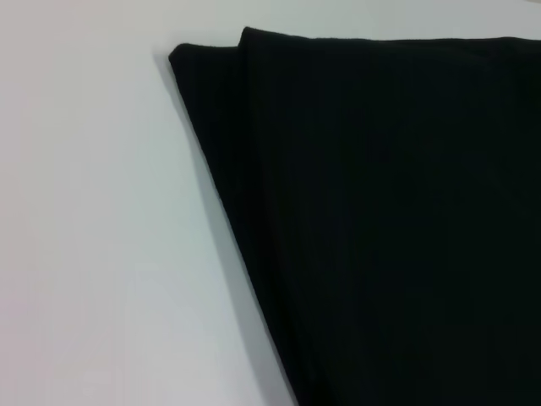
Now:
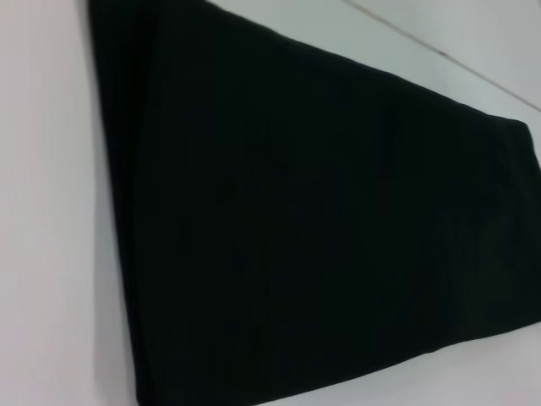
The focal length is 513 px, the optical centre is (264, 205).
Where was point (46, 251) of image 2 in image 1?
[198, 345]
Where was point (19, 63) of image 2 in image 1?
[130, 161]
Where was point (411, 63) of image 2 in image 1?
[533, 26]
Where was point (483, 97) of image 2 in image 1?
out of view
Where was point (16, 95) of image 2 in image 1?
[135, 192]
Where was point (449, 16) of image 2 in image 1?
out of view
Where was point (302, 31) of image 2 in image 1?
[400, 33]
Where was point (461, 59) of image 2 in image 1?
out of view
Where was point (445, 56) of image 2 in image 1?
out of view
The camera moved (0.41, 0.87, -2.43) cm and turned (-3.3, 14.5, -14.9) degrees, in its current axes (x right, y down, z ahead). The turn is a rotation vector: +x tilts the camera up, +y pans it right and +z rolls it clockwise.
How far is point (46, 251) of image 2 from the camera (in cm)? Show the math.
Match in image 1: (198, 345)
Lens distortion: small
Without the rotation = (198, 345) rotated by (3.3, -14.5, 14.9) degrees = (29, 283)
Parallax in y = 283 − 251 = 32 px
Pixels from centre = 283 − 205 = 78 px
Depth = (focal length × move down − pixels from centre × move ahead) / parallax = (513 × 0.87 − 78 × (-2.43)) / 32 = (446.31 − (-189.54)) / 32 = 635.85 / 32 = 19.9 cm
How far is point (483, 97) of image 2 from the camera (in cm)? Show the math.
Match in image 1: out of view, so can't triangulate
Depth ≈ 57.7 cm
